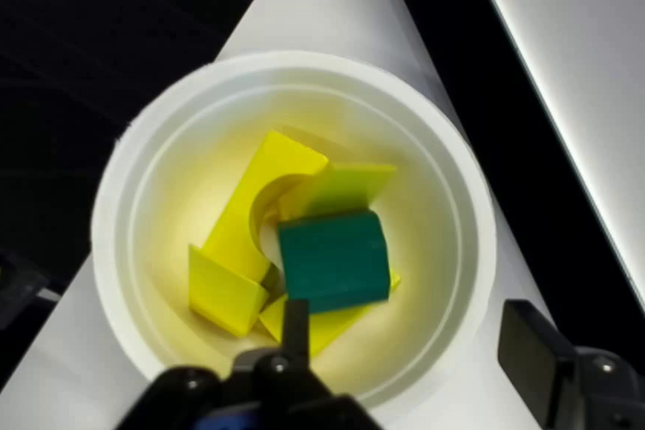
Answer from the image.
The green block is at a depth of 22.7 cm.
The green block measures 4.3 cm across.
